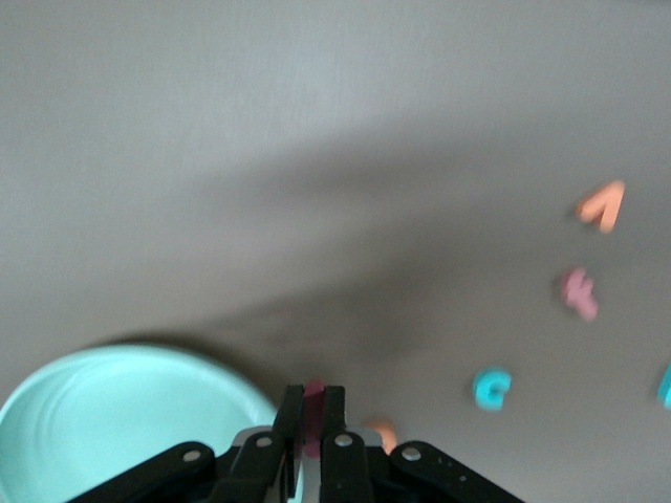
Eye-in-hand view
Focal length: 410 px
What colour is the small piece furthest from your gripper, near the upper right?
Orange

Is the green plate @ (106, 419) located more distant from the camera compared to the point at (93, 165)? (yes/no)
Yes

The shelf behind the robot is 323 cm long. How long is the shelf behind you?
323 cm

Give me the direct distance from the point at (370, 27) to the green plate @ (106, 419). I need it in centimeters.
29.3 cm

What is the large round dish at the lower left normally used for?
It is normally used for holding or serving food.

Is the distance from the camera to the point at (399, 318) greater than the distance to the point at (249, 80)? (yes/no)
Yes

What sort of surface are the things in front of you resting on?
They are on a plain, smooth grey surface.

